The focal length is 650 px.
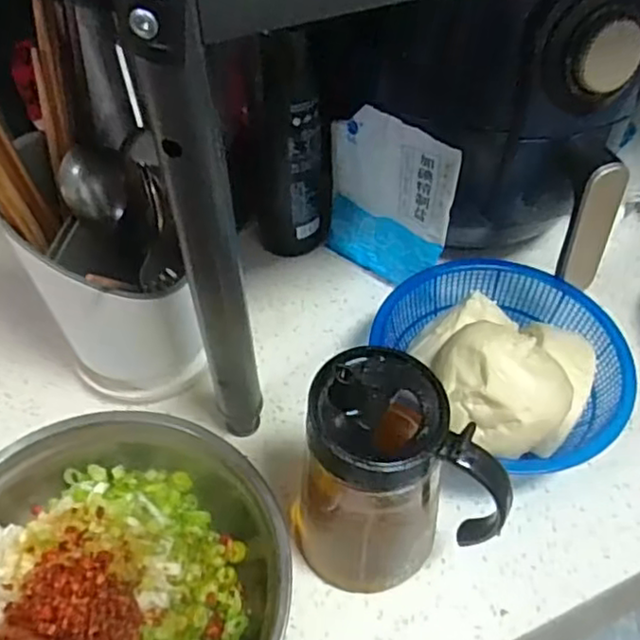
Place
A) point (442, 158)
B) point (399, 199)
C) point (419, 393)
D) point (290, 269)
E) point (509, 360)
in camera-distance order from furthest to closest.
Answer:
point (290, 269)
point (399, 199)
point (442, 158)
point (509, 360)
point (419, 393)

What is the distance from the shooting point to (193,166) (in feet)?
0.990

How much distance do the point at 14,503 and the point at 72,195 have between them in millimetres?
210

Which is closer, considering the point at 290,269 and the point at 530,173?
the point at 530,173

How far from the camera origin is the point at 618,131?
0.486 meters

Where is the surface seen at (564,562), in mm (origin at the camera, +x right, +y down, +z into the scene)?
(162, 161, 431)

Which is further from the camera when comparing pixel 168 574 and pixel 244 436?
pixel 244 436

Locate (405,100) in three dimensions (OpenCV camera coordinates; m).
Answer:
(0.066, -0.169, 0.500)

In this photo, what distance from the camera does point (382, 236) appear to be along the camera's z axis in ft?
1.868

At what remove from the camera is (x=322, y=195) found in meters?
0.575

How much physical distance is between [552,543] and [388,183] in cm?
29.8

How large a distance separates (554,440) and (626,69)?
0.816 feet

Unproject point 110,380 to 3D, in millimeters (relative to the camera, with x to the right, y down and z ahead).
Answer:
(-165, 47, 511)

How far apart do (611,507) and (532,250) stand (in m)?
0.233

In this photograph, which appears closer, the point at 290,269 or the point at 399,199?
the point at 399,199

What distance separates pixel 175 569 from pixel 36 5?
0.353 metres

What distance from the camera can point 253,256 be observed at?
60.2 centimetres

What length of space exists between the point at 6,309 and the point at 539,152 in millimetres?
460

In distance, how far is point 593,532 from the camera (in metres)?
0.446

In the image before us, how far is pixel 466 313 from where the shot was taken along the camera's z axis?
1.567 ft

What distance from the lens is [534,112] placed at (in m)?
0.444

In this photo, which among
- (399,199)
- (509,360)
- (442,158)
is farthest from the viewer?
(399,199)

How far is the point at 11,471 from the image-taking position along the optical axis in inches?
16.71
